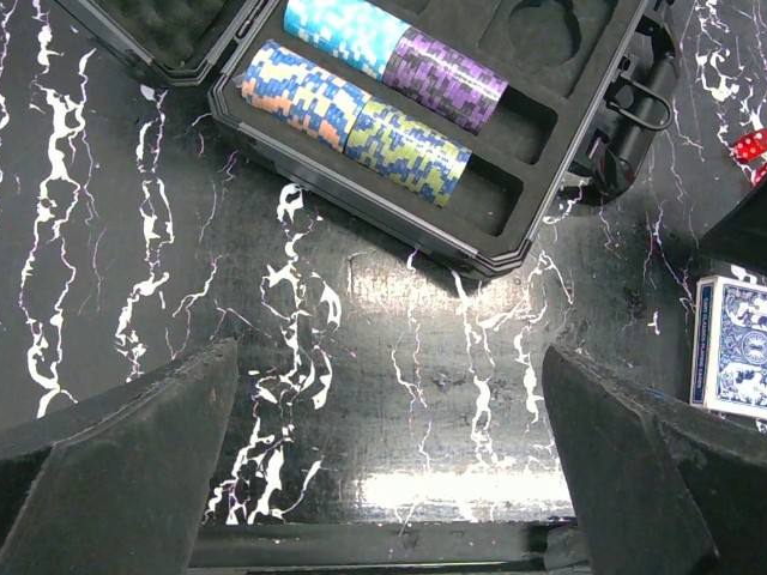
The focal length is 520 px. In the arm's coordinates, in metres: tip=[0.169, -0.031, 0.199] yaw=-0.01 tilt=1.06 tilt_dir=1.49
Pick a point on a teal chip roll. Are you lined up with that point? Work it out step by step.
Teal chip roll: at (346, 26)
Going straight down, the gripper lands at: (355, 372)
Gap right in the picture ~ -0.011 m
Gap up in the picture ~ 0.195 m
Picture right, in the arm's axes = (cos(yaw), sin(yaw)) = (cos(-0.01), sin(-0.01)) = (1.000, -0.010)
Picture up, in the arm's axes = (-sin(yaw), cos(yaw)) = (0.010, 1.000)
Move = gap right * picture right + gap up * picture up = -0.011 * (1.000, -0.010) + 0.195 * (0.010, 1.000) = (-0.009, 0.195) m
New position = tip + move = (0.169, -0.031) + (-0.009, 0.195) = (0.160, 0.164) m
Distance to move = sqrt((-0.009)**2 + 0.195**2) = 0.195 m
Lined up (within 0.02 m)? 0.195 >= 0.02, so no
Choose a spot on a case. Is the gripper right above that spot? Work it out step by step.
Case: at (590, 90)
Going straight down, the gripper lands at: (355, 372)
Gap right in the picture ~ 0.143 m
Gap up in the picture ~ 0.175 m
Picture right, in the arm's axes = (cos(yaw), sin(yaw)) = (cos(-0.01), sin(-0.01)) = (1.000, -0.010)
Picture up, in the arm's axes = (-sin(yaw), cos(yaw)) = (0.010, 1.000)
Move = gap right * picture right + gap up * picture up = 0.143 * (1.000, -0.010) + 0.175 * (0.010, 1.000) = (0.145, 0.174) m
New position = tip + move = (0.169, -0.031) + (0.145, 0.174) = (0.314, 0.143) m
Distance to move = sqrt(0.145**2 + 0.174**2) = 0.226 m
Lined up (within 0.02 m)? 0.226 >= 0.02, so no
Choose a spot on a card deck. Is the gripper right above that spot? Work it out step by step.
Card deck: at (746, 365)
Going straight down, the gripper lands at: (355, 372)
Gap right in the picture ~ 0.262 m
Gap up in the picture ~ 0.005 m
Picture right, in the arm's axes = (cos(yaw), sin(yaw)) = (cos(-0.01), sin(-0.01)) = (1.000, -0.010)
Picture up, in the arm's axes = (-sin(yaw), cos(yaw)) = (0.010, 1.000)
Move = gap right * picture right + gap up * picture up = 0.262 * (1.000, -0.010) + 0.005 * (0.010, 1.000) = (0.262, 0.002) m
New position = tip + move = (0.169, -0.031) + (0.262, 0.002) = (0.431, -0.029) m
Distance to move = sqrt(0.262**2 + 0.002**2) = 0.262 m
Lined up (within 0.02 m)? 0.262 >= 0.02, so no
